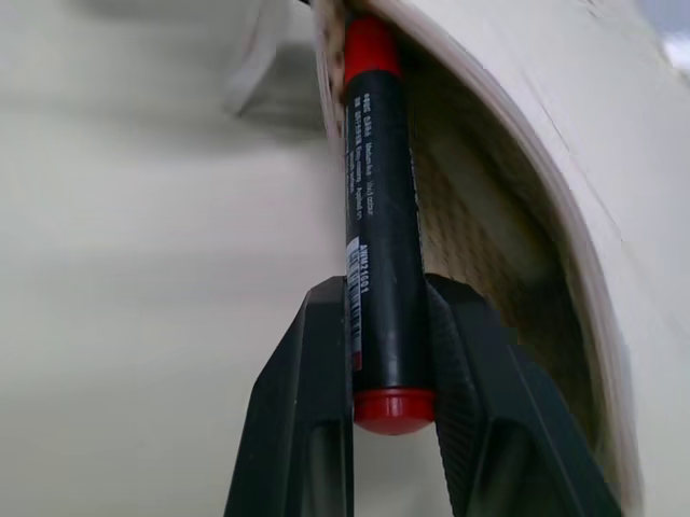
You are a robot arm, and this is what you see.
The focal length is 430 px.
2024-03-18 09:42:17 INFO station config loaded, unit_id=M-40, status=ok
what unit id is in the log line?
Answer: M-40
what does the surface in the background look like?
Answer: plain, smooth and whitish
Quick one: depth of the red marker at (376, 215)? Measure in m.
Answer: 0.098
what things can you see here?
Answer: a black and red marker, black gripper jaws, a pale open item with a mesh-like lining
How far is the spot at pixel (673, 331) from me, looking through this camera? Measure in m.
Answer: 0.231
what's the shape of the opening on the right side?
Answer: it's a long, curved opening, kind of like part of an oval.
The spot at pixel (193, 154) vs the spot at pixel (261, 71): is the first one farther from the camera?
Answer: nope
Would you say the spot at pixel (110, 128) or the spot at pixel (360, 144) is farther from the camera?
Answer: spot at pixel (110, 128)
